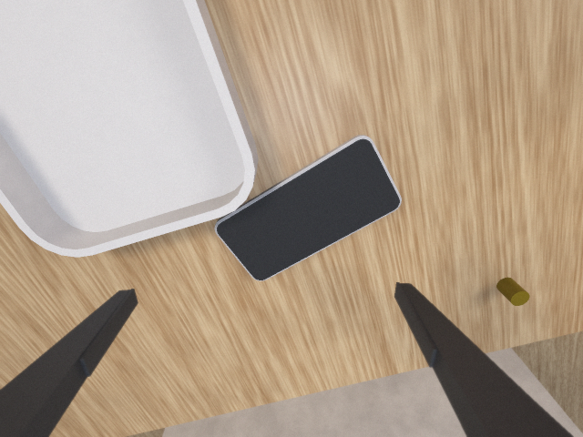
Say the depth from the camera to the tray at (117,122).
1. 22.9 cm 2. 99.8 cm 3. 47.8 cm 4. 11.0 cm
1.

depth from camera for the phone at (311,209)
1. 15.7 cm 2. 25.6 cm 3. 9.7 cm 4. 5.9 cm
2.

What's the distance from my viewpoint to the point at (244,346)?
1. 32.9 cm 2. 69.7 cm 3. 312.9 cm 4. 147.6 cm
1.

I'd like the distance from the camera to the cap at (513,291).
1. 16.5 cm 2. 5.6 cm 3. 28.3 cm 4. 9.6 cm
3.

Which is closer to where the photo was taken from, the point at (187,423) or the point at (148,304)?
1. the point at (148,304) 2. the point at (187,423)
1.

